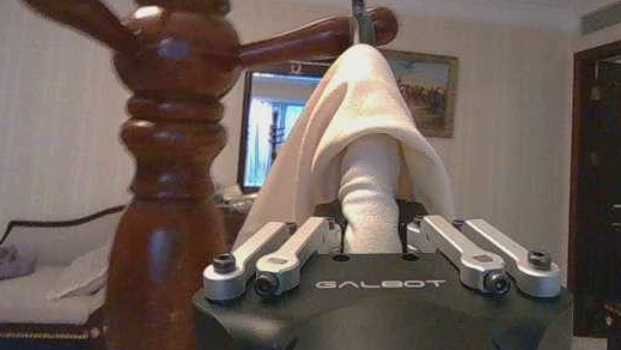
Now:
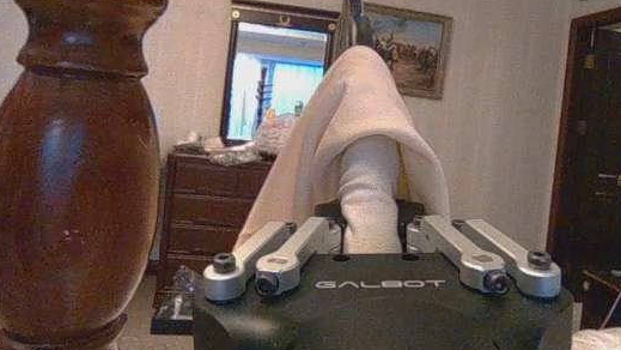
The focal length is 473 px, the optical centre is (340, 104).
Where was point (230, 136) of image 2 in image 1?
[246, 183]
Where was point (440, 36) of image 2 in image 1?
[447, 76]
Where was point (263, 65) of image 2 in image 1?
[275, 108]
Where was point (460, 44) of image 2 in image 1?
[467, 83]
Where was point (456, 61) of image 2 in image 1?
[464, 99]
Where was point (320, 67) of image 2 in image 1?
hidden
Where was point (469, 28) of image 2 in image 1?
[475, 66]
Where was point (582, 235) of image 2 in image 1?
[602, 268]
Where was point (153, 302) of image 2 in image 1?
out of view
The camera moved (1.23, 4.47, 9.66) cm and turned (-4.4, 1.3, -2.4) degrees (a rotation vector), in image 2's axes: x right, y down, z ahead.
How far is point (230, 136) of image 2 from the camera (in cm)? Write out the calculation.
Same point in image 1: (246, 183)
Lens distortion: small
Without the rotation = (246, 183) rotated by (4.4, -1.3, 2.4) degrees = (233, 142)
Shift in y = 142 - 136 = 6 px, too small to triangulate
Depth by eye ~ 317.6 cm
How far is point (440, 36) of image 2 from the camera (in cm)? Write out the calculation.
Same point in image 1: (447, 76)
Lens distortion: small
Without the rotation = (447, 76) rotated by (4.4, -1.3, 2.4) degrees = (438, 44)
Shift in y = 44 - 36 = 8 px, too small to triangulate
Depth by eye ~ 345.7 cm
